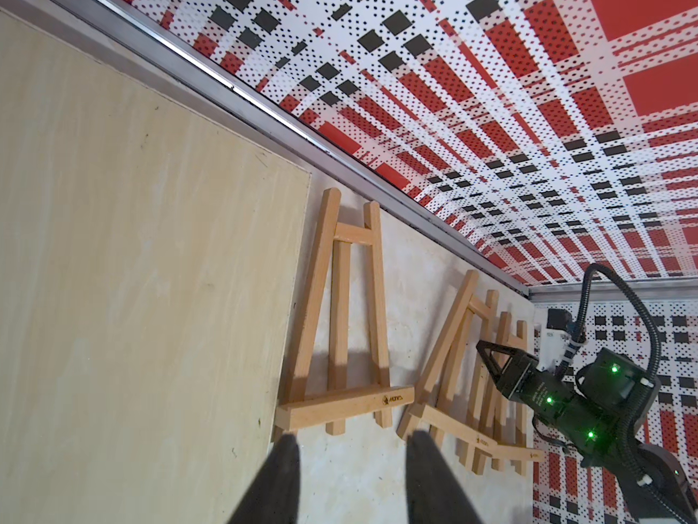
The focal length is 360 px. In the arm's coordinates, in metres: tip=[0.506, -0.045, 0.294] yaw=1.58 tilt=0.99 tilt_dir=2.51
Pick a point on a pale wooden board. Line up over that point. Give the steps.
Pale wooden board: at (65, 237)
Where the gripper would land: (122, 387)
Error right in the image ~ -0.053 m
Error up in the image ~ 0.102 m
Image right, in the arm's axes = (cos(yaw), sin(yaw)) = (cos(1.58), sin(1.58)) = (-0.009, 1.000)
Image up, in the arm's axes = (-sin(yaw), cos(yaw)) = (-1.000, -0.009)
Move = error right * image right + error up * image up = -0.053 * (-0.009, 1.000) + 0.102 * (-1.000, -0.009) = (-0.102, -0.054) m
Target = tip + move = (0.506, -0.045) + (-0.102, -0.054) = (0.404, -0.099) m
Distance to move = sqrt((-0.102)**2 + (-0.054)**2) = 0.115 m
Lined up to begin with (within 0.02 m)? 0.115 >= 0.02, so no
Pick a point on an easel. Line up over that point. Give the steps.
Easel: at (326, 409)
Where the gripper would land: (122, 387)
Error right in the image ~ 0.185 m
Error up in the image ~ -0.029 m
Image right, in the arm's axes = (cos(yaw), sin(yaw)) = (cos(1.58), sin(1.58)) = (-0.009, 1.000)
Image up, in the arm's axes = (-sin(yaw), cos(yaw)) = (-1.000, -0.009)
Move = error right * image right + error up * image up = 0.185 * (-0.009, 1.000) + (-0.029) * (-1.000, -0.009) = (0.027, 0.185) m
Target = tip + move = (0.506, -0.045) + (0.027, 0.185) = (0.533, 0.140) m
Distance to move = sqrt(0.027**2 + 0.185**2) = 0.187 m
Lined up to begin with (within 0.02 m)? 0.187 >= 0.02, so no
